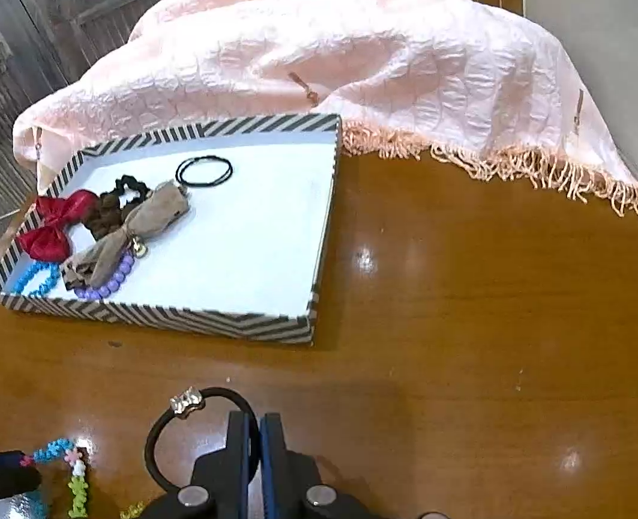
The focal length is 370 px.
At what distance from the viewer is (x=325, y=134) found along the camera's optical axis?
358mm

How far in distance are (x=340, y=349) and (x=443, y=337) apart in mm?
68

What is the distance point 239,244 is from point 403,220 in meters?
0.134

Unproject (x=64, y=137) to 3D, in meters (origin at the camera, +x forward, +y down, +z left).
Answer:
(0.397, -0.186, 0.331)

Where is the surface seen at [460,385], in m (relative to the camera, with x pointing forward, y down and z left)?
(0.203, 0.071, -0.089)

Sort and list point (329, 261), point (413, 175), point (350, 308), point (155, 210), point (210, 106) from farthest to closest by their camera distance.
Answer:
1. point (210, 106)
2. point (413, 175)
3. point (155, 210)
4. point (329, 261)
5. point (350, 308)

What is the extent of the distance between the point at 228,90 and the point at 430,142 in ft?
0.729

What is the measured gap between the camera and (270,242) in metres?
0.288

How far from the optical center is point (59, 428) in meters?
0.200

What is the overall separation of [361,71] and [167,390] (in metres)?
0.354

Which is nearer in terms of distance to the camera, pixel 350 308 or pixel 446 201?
pixel 350 308

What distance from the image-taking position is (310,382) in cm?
21.4

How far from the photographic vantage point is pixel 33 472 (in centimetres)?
15.2

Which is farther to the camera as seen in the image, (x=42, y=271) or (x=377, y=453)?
(x=42, y=271)

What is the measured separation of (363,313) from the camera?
0.793ft

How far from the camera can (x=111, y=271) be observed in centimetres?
27.5

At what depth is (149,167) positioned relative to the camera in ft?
1.271

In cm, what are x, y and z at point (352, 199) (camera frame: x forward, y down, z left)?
(31.8, -5.3, -2.9)

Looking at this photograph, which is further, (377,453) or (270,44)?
(270,44)

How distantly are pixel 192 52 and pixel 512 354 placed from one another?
42.7 cm

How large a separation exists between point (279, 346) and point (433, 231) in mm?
151

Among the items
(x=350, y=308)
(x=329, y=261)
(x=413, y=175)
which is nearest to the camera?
(x=350, y=308)

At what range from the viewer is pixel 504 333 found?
222mm
